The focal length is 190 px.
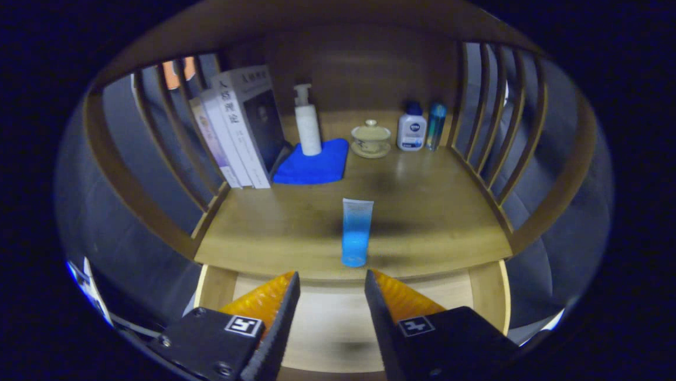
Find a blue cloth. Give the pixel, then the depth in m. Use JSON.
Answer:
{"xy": [313, 164], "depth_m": 0.384}

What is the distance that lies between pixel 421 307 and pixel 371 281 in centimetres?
5.2

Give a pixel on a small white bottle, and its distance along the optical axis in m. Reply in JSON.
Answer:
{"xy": [411, 128], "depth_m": 0.375}

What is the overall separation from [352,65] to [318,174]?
0.276m

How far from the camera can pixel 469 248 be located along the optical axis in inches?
8.53

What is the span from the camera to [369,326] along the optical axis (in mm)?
239

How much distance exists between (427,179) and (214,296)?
1.596ft

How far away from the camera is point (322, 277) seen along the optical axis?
215mm

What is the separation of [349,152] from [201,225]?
0.366 metres

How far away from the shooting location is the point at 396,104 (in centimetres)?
36.6

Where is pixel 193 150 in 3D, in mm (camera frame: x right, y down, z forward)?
(-259, -87, 257)

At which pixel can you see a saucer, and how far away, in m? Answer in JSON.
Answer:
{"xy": [372, 155], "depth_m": 0.393}

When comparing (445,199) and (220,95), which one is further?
(445,199)

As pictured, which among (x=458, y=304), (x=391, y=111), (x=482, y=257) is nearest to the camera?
(x=482, y=257)

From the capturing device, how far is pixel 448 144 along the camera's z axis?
42.0 cm

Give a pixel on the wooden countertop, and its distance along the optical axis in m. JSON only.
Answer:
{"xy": [425, 219], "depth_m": 0.270}

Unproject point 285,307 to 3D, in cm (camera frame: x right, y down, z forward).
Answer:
(-3.0, 7.5, 8.3)

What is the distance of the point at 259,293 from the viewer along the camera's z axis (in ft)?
0.317

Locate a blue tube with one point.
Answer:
[356,232]

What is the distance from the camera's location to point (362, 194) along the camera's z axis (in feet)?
1.075

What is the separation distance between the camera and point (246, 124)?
0.861 feet

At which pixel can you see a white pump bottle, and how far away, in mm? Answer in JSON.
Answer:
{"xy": [308, 122], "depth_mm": 370}
